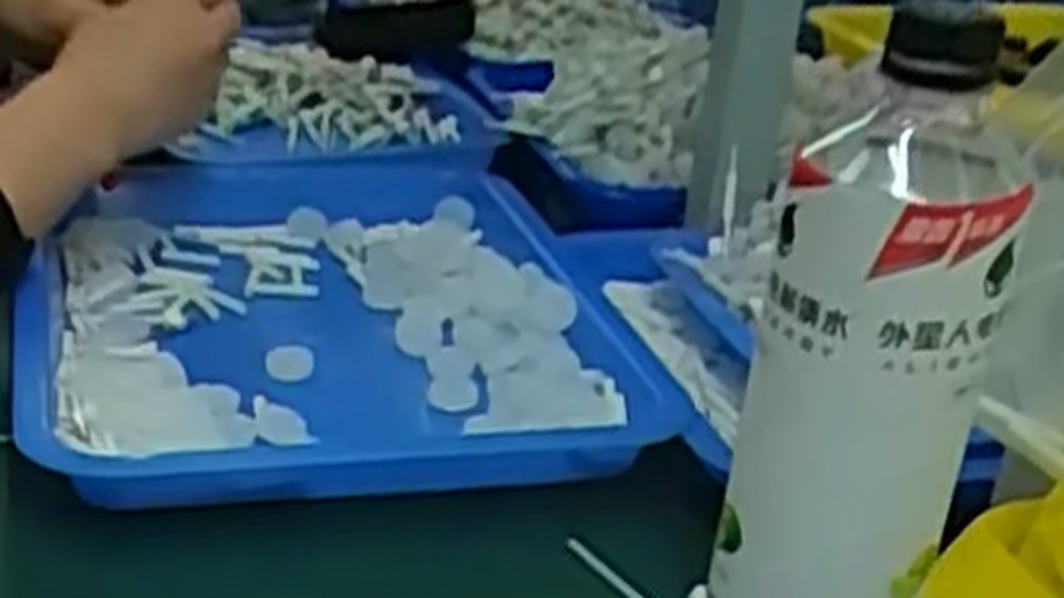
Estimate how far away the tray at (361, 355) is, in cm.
73.4
